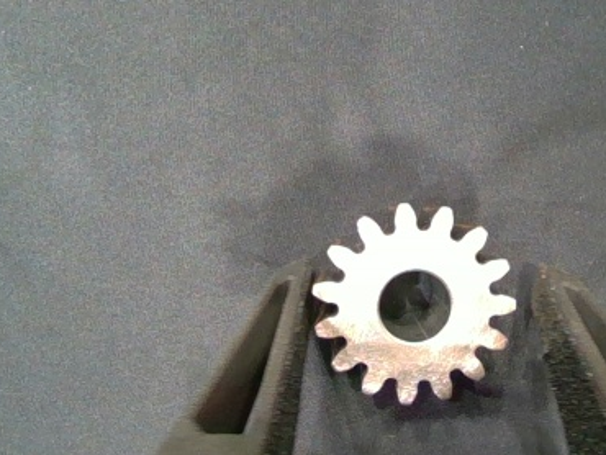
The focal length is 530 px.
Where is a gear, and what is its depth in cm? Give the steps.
Pixel: (413, 251)
Opposite edges: (410, 206), (418, 384)
Apparent span = √((418 − 410)² + (384 − 206)²) = 178 px
True span ≈ 3.7 cm
Distance from the camera = focal length × true span ÷ apparent span = 530 × 3.7 ÷ 178 = 11.0 cm
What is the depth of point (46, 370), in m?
0.132
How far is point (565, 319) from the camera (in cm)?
10.3
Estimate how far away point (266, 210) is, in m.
0.129
